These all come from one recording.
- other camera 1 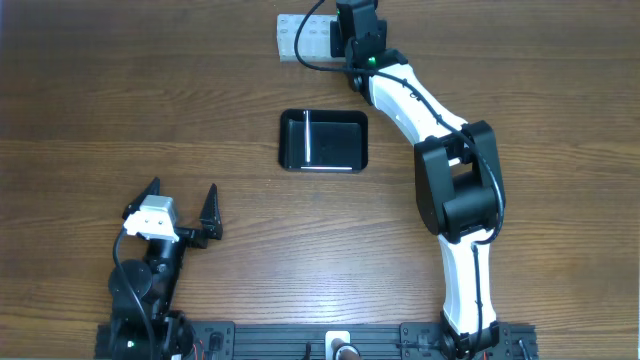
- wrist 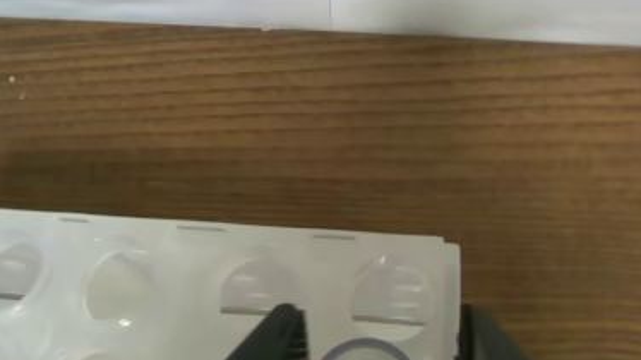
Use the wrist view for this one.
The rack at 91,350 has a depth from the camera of 128 millimetres.
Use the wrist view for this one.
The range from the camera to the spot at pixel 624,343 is 203 millimetres.
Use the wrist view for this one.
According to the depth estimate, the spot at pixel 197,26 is 286 millimetres from the camera.
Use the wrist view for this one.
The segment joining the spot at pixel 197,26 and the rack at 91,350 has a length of 195 millimetres.
